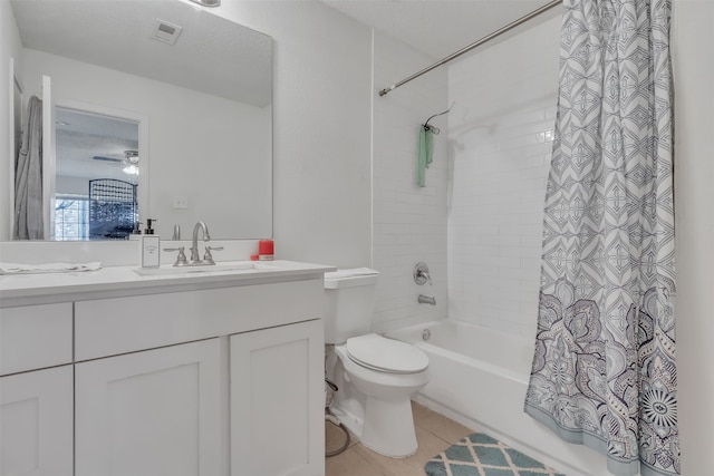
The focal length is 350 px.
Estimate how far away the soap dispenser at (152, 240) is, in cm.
140.6
